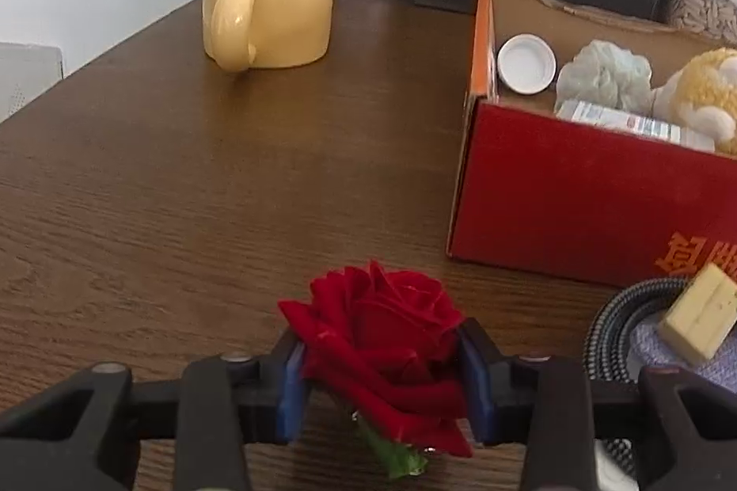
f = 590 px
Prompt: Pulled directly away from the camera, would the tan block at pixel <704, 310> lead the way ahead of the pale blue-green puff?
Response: no

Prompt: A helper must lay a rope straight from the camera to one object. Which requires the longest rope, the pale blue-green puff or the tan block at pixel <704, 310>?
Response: the pale blue-green puff

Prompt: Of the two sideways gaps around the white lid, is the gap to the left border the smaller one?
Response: no

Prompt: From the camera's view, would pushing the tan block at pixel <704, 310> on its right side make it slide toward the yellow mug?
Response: yes

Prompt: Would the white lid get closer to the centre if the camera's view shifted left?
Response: no

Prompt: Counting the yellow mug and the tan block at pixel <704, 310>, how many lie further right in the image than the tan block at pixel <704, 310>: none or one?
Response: none

